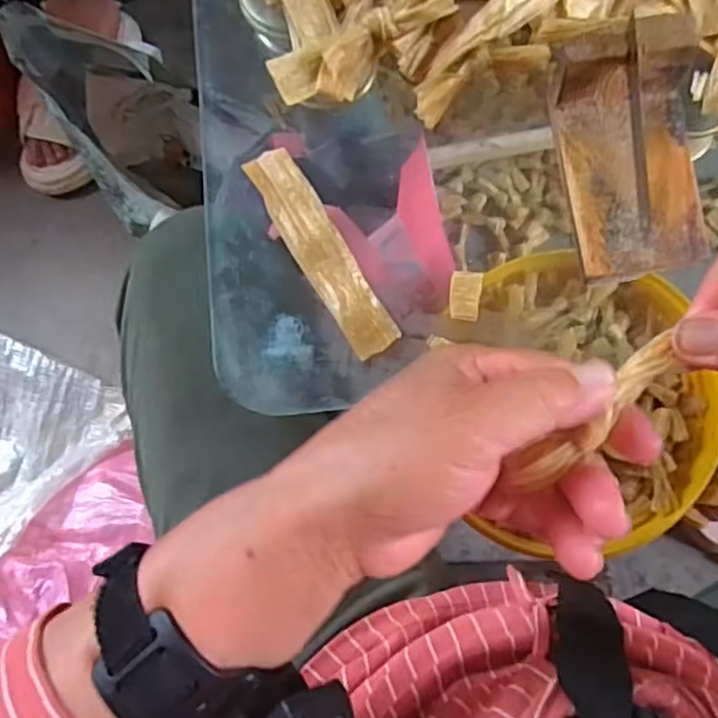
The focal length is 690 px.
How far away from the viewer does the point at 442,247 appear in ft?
2.239

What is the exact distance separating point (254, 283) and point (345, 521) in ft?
0.646

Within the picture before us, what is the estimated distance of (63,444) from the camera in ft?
2.840

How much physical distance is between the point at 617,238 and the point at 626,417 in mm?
135

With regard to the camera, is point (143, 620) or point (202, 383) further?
point (202, 383)

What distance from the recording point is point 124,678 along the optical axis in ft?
0.752

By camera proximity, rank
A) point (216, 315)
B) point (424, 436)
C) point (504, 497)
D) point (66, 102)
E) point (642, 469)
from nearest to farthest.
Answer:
point (424, 436), point (504, 497), point (216, 315), point (642, 469), point (66, 102)

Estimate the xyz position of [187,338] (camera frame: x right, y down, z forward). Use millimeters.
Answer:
(-98, -11, 403)

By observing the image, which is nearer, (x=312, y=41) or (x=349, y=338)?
(x=349, y=338)

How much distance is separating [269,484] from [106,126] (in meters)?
0.671

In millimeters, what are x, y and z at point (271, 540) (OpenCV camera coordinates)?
(-28, 59, 224)

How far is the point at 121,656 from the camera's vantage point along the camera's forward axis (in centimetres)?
23.1

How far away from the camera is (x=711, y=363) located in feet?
0.777

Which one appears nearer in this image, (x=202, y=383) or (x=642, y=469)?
(x=202, y=383)

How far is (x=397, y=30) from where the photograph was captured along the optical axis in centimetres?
37.6

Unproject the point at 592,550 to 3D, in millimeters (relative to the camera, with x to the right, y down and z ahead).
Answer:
(79, 65, 227)

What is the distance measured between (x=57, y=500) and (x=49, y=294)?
0.303 m

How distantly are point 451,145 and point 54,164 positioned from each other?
1.623 feet

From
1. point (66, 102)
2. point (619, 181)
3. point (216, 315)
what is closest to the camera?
point (619, 181)

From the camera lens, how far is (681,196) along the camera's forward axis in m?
0.340

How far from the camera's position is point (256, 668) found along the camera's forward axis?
246 mm

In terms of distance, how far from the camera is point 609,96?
13.74 inches

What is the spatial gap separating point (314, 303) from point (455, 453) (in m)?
0.183
